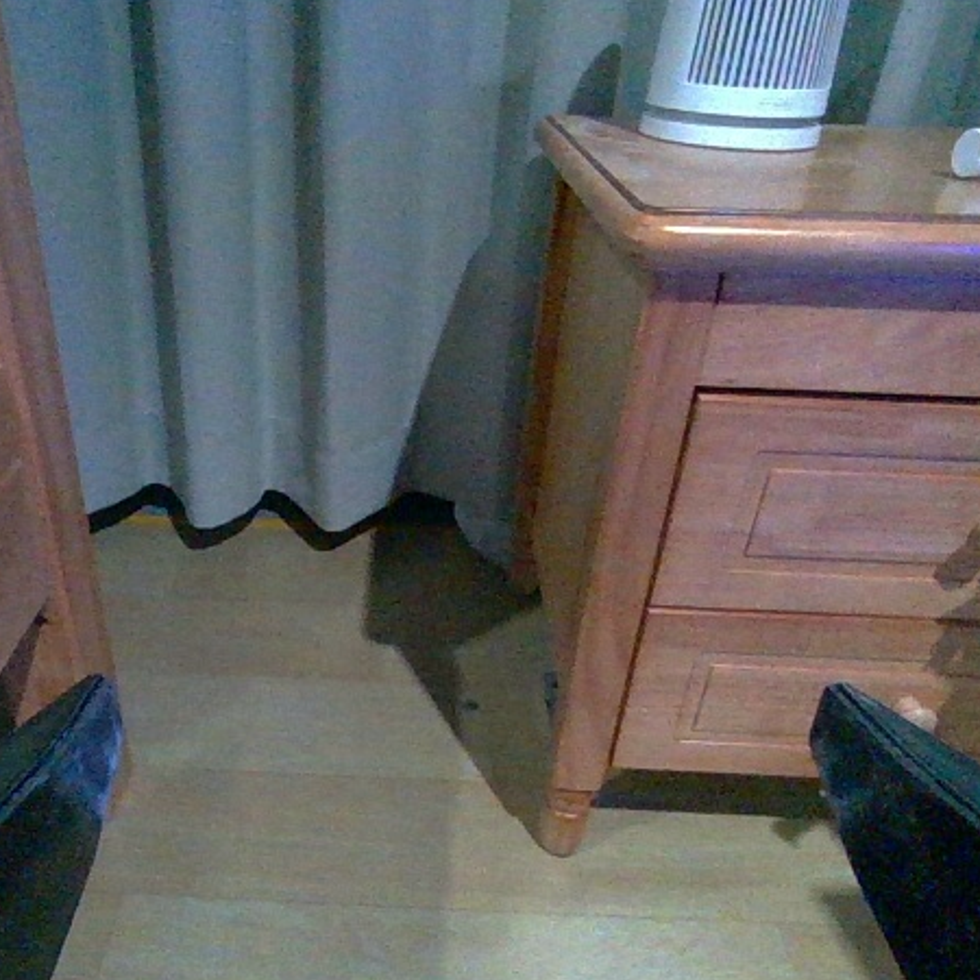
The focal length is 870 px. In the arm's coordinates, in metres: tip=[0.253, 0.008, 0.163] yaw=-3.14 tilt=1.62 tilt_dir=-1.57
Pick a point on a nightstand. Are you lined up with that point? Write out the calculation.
Nightstand: at (626, 432)
Going straight down, the gripper lands: below the image
Gap right in the image: about 0.126 m
Gap up in the image: about 0.362 m
Image right, in the arm's axes = (cos(yaw), sin(yaw)) = (cos(-3.14), sin(-3.14)) = (-1.000, -0.002)
Image up, in the arm's axes = (-sin(yaw), cos(yaw)) = (0.002, -1.000)
Move = gap right * image right + gap up * image up = 0.126 * (-1.000, -0.002) + 0.362 * (0.002, -1.000) = (-0.125, -0.362) m
New position = tip + move = (0.253, 0.008) + (-0.125, -0.362) = (0.128, -0.354) m
Distance to move = sqrt((-0.125)^2 + (-0.362)^2) = 0.383 m
Lined up (within 0.02 m)? 0.383 >= 0.02, so no
